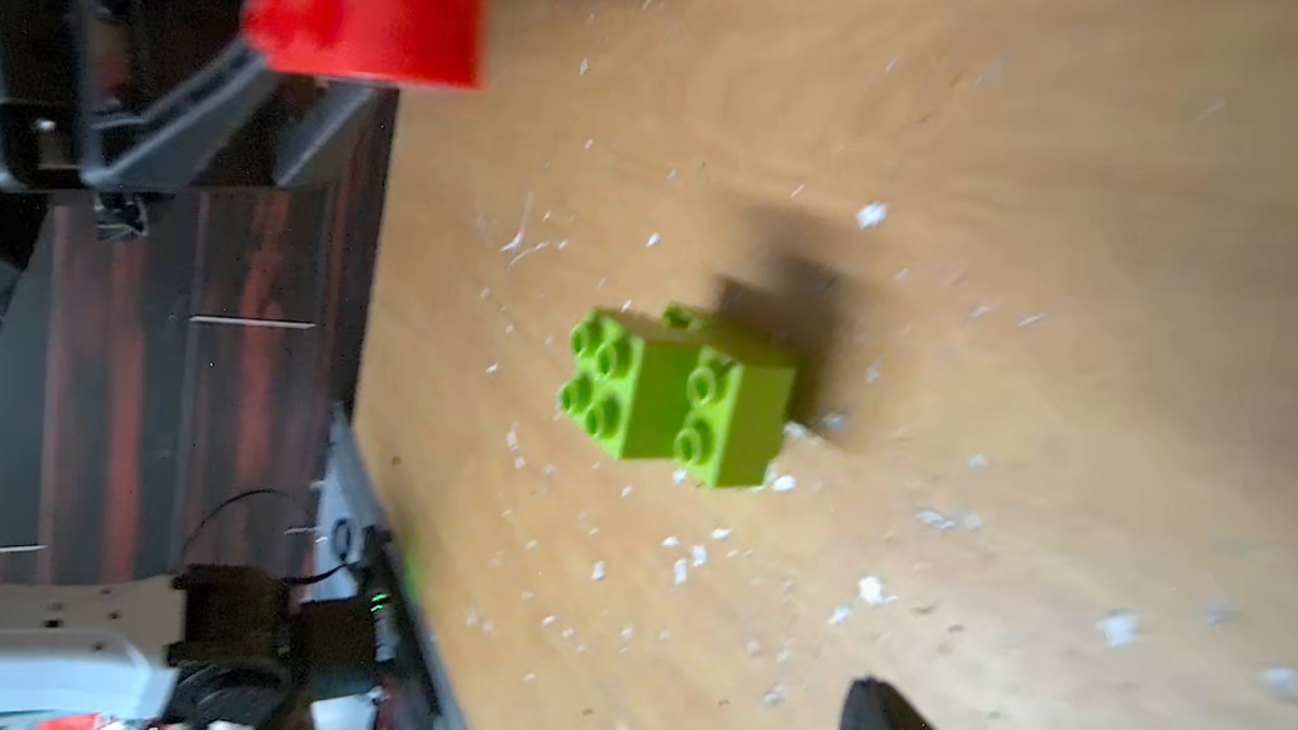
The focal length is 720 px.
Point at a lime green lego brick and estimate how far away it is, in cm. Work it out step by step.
Location: (729, 440)
Opposite edges: (688, 399), (787, 418)
Span in pixels = √((787 − 688)² + (418 − 399)²) = 101 px
Actual span ≈ 2.7 cm
Distance = focal length × actual span ÷ span in pixels = 720 × 2.7 ÷ 101 = 19.2 cm
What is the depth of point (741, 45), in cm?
24.2
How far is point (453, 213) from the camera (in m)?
0.48
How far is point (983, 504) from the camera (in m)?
0.16
